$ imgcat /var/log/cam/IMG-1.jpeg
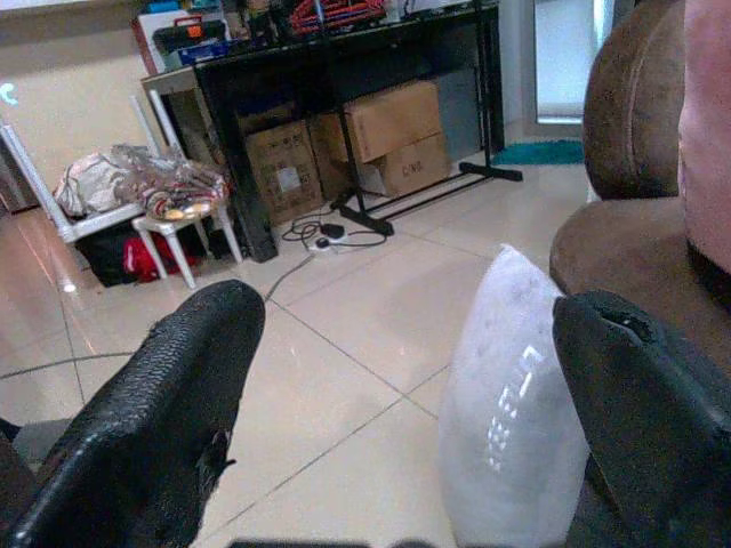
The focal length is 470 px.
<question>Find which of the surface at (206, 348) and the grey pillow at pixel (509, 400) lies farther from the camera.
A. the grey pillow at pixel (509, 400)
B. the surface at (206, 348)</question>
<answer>A</answer>
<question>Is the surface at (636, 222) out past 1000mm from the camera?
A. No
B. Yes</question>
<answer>A</answer>
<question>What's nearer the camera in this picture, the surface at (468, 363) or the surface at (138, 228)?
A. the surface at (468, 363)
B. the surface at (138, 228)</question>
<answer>A</answer>
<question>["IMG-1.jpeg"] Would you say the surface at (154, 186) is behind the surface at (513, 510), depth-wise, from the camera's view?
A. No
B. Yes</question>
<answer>B</answer>
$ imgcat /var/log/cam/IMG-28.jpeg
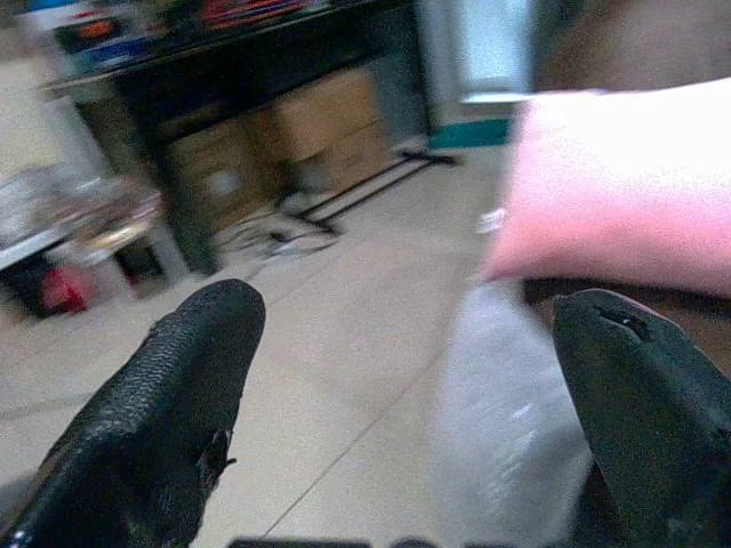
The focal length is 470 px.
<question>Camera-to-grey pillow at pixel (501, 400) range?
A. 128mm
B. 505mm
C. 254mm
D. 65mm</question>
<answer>B</answer>
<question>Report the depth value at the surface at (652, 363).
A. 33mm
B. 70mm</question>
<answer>B</answer>
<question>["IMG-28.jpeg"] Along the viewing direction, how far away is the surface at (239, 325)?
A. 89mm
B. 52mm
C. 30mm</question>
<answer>A</answer>
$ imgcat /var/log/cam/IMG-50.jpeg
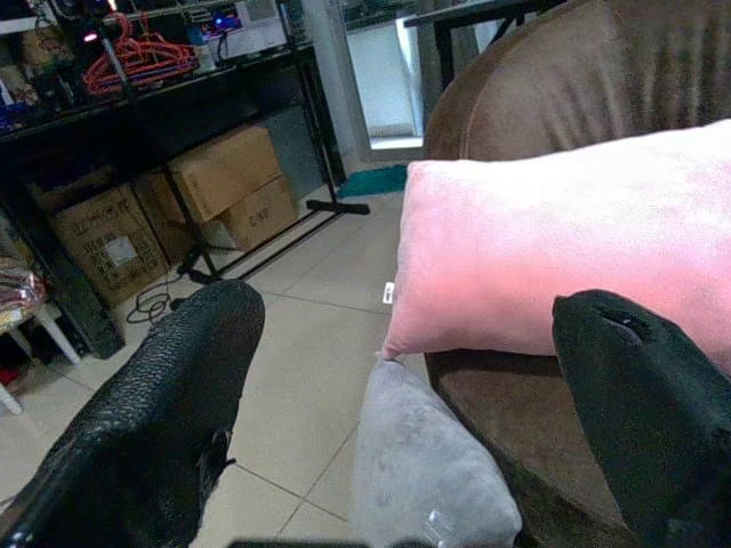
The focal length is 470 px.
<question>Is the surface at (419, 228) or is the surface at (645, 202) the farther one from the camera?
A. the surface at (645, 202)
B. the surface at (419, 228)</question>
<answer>B</answer>
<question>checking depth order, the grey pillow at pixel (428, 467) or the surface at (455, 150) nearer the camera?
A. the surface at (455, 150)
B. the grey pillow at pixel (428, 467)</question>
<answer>B</answer>
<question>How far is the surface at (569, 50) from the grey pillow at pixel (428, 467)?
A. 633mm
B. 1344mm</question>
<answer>A</answer>
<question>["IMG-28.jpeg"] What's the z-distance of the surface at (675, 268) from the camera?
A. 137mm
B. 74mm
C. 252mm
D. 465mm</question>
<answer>D</answer>
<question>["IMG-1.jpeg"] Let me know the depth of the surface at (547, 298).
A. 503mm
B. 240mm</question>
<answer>A</answer>
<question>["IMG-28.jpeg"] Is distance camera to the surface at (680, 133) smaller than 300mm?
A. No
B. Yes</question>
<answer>A</answer>
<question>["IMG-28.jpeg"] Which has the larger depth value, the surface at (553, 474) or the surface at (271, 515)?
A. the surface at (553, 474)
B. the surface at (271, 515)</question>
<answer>B</answer>
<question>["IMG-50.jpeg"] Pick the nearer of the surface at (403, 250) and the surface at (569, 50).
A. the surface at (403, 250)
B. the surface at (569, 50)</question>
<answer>A</answer>
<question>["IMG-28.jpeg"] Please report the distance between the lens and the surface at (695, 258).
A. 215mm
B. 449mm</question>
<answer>B</answer>
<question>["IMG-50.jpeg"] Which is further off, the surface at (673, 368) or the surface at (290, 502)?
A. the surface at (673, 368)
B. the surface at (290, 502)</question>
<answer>B</answer>
